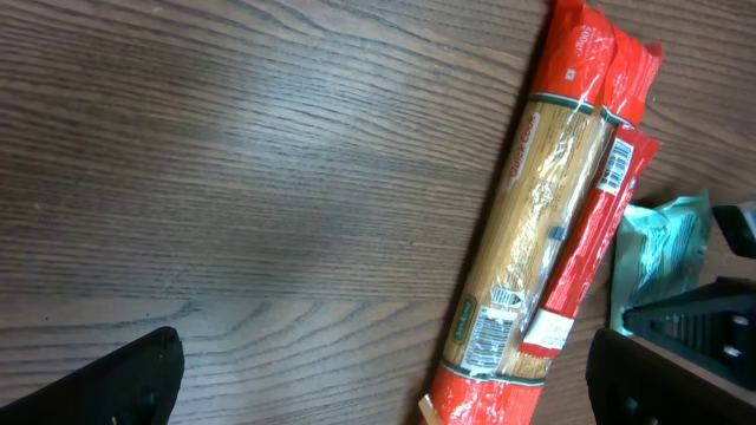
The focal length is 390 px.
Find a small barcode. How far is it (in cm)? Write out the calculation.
Position in the image: (620, 155)
Opposite edges: (607, 192), (625, 143)
Size in pixels = √((625 − 607)² + (192 − 143)²) = 52 px
Physical size ≈ 3.2 cm
Depth = focal length × physical size ÷ size in pixels = 390 × 3.2 ÷ 52 = 24.0 cm
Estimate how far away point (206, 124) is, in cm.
18.6
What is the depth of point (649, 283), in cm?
29.9
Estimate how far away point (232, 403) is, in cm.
22.4
